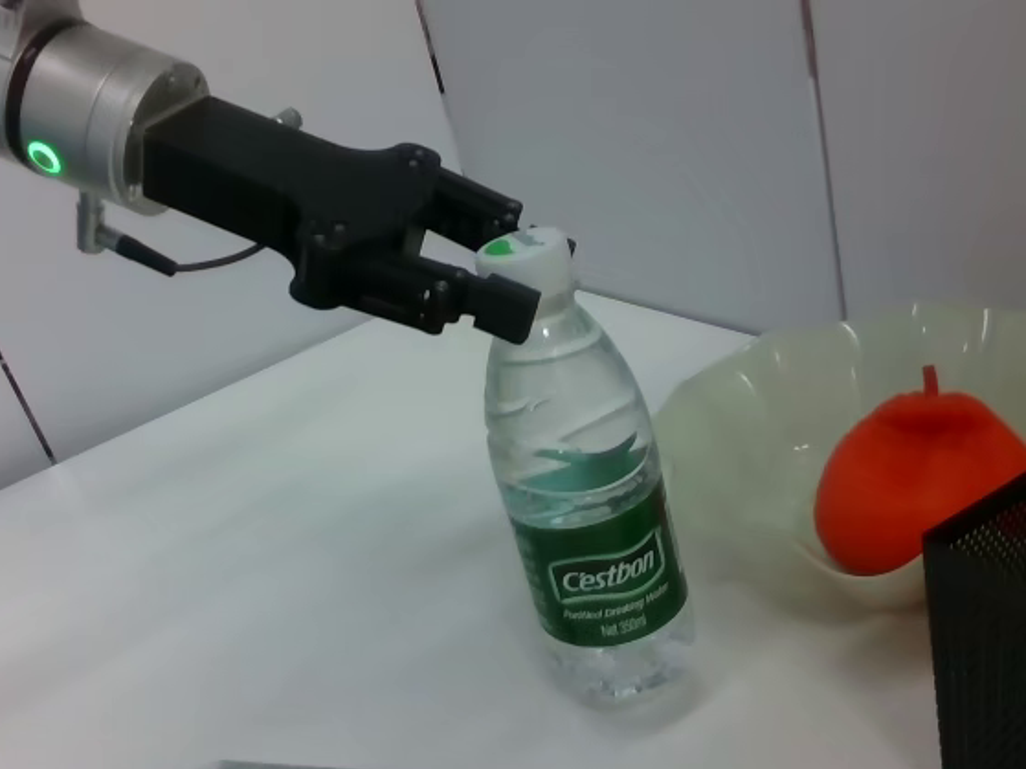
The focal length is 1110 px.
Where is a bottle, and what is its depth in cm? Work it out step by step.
Location: (571, 439)
Edge pixels: (519, 233), (636, 698)
Span in the image = sqrt((636 - 519)**2 + (698 - 233)**2) = 479 px
Actual span ~ 18.4 cm
Distance = focal length * actual span / span in the image = 1110 * 18.4 / 479 = 42.6 cm
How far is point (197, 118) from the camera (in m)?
0.389
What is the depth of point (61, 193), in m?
0.816
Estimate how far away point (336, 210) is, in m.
0.372
